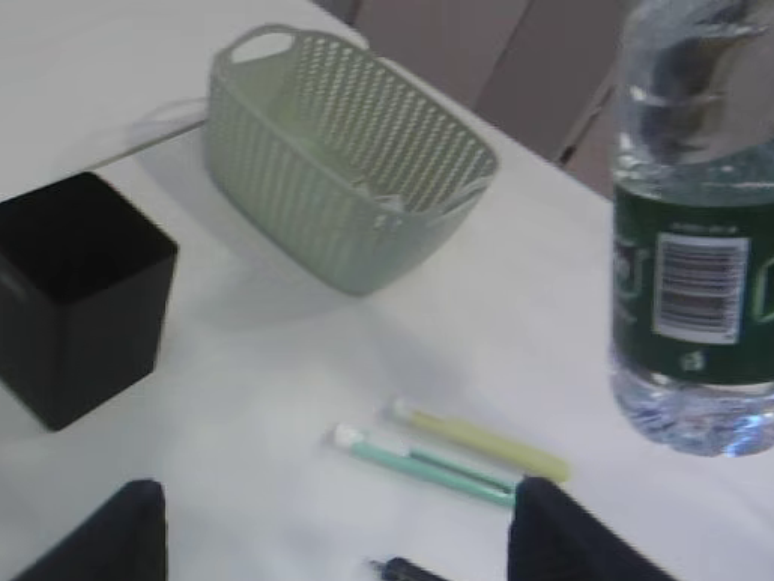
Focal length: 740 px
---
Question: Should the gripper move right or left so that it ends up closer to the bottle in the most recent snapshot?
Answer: right

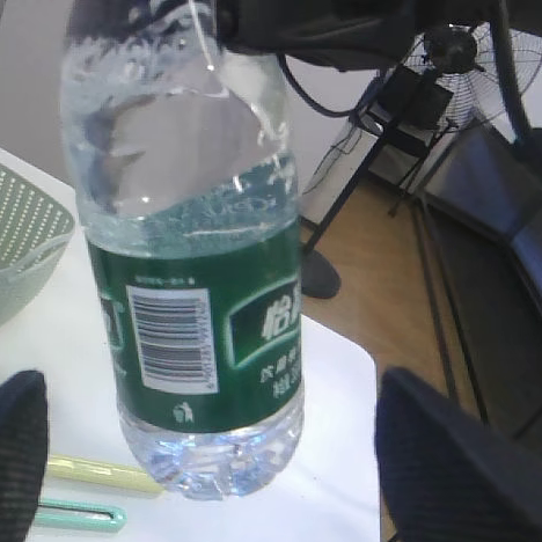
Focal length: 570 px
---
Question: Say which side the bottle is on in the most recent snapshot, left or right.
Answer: left

